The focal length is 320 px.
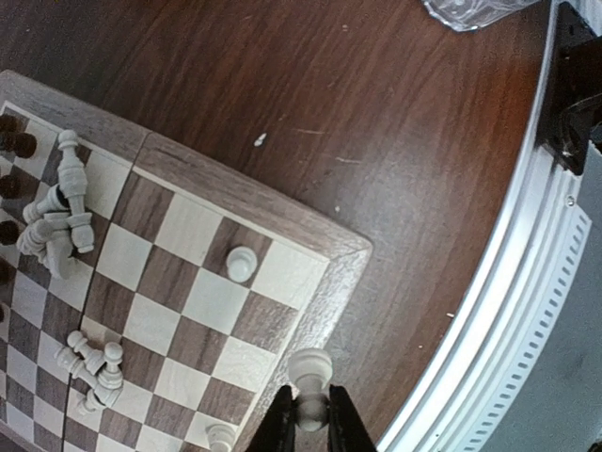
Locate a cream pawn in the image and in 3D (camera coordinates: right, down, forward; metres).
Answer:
[309, 372], at (0.000, 0.045, 0.099)

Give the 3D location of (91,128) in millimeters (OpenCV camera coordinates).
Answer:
(-124, -61, 145)

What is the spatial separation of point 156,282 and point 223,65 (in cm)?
13.8

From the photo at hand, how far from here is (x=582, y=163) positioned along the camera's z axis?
0.698 feet

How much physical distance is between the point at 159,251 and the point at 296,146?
0.10m

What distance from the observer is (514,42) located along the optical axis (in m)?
0.21

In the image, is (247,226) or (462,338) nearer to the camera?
(247,226)

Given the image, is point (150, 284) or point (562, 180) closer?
point (150, 284)

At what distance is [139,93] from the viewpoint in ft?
0.56

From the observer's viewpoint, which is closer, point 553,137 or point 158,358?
point 158,358

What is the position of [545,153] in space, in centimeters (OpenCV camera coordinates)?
(20.7, -7.2, 22.0)

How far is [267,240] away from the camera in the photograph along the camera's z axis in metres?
0.17

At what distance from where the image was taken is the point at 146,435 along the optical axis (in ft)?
0.56

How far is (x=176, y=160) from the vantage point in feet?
0.51

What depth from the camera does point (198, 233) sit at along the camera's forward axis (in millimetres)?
162

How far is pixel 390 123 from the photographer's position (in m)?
0.20

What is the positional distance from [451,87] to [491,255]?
132 millimetres

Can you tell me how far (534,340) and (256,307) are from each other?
258mm
